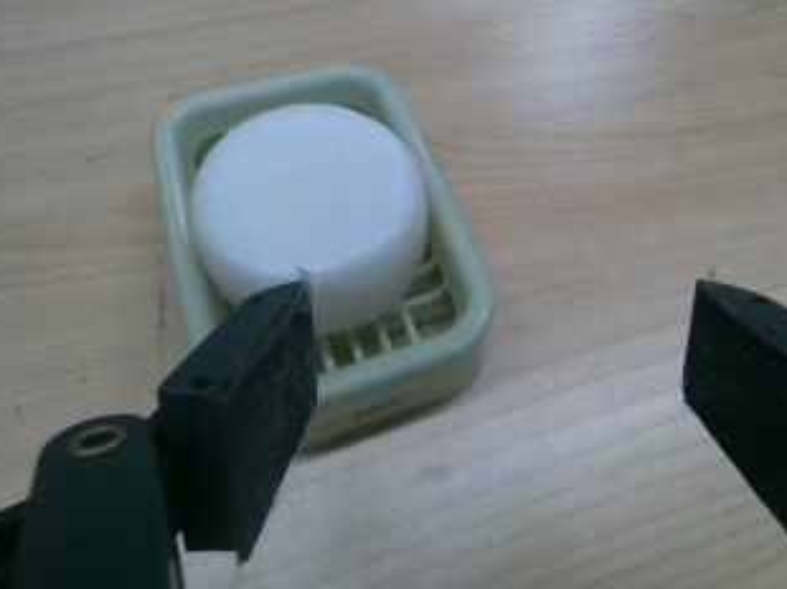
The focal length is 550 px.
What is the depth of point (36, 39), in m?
0.245
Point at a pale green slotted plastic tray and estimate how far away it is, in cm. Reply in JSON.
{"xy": [394, 366], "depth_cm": 14.6}
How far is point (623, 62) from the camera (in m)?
0.259
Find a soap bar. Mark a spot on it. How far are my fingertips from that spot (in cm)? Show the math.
Where the fingertips would meet: at (489, 321), depth: about 11.4 cm
Soap bar: at (308, 196), depth: about 14.9 cm
Ahead = object depth - fingertip depth = 14.9 - 11.4 = 3.5 cm
Right of the fingertips: about -4.6 cm
Down from the fingertips: about -3.1 cm
Total distance = sqrt(ahead^2 + right^2 + down^2) = sqrt(3.5^2 + (-4.6)^2 + (-3.1)^2) = 6.6 cm
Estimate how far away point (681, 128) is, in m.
0.241
